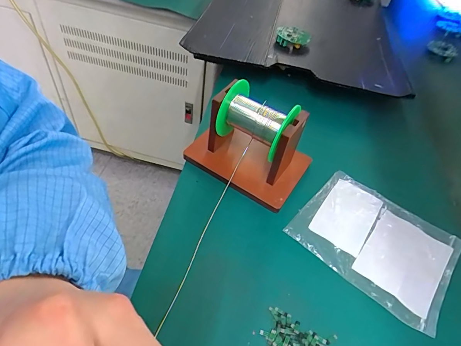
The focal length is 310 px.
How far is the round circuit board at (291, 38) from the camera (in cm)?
57.0
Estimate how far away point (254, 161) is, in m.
0.323
